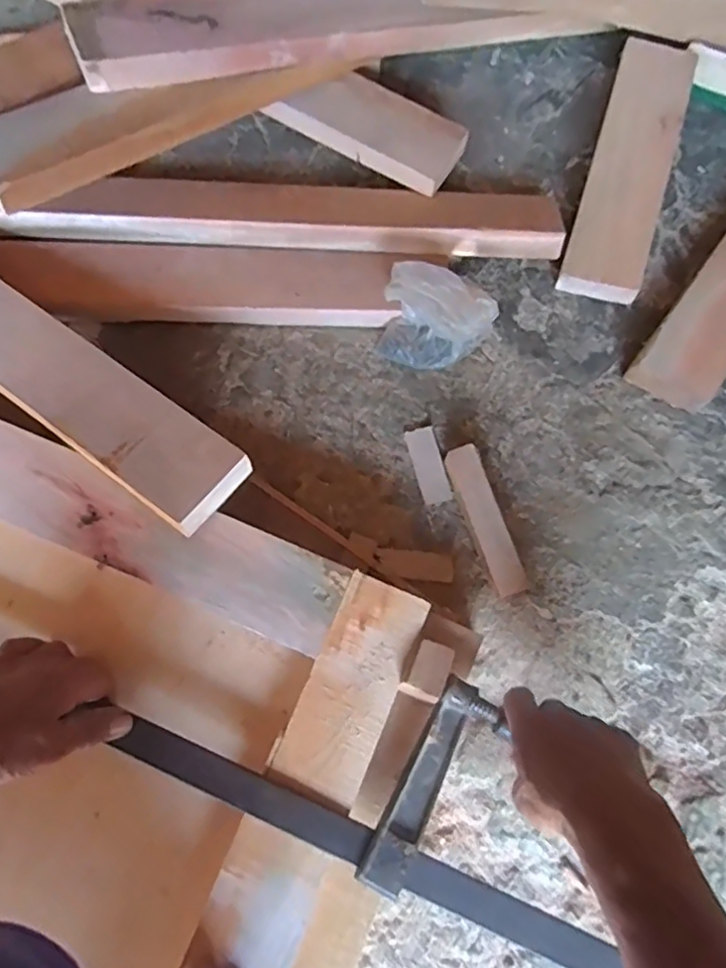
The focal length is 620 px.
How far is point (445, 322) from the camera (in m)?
0.584
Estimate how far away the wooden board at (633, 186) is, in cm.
67.2
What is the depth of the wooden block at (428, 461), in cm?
62.2
